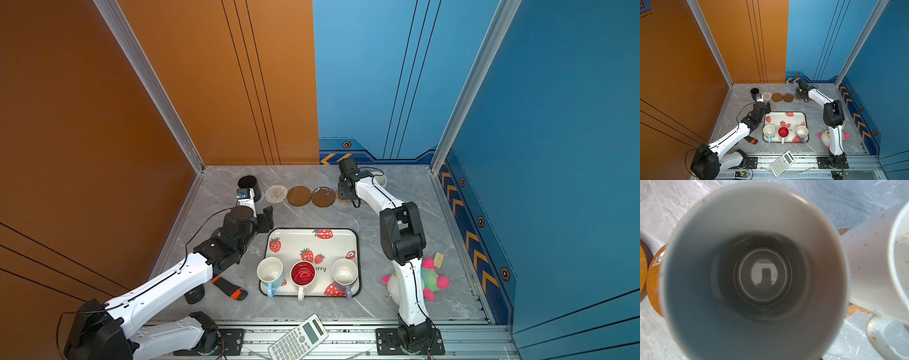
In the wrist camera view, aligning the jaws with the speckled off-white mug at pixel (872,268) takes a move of 0.074 m right and 0.048 m up.
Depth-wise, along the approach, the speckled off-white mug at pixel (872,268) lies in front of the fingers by 0.006 m.
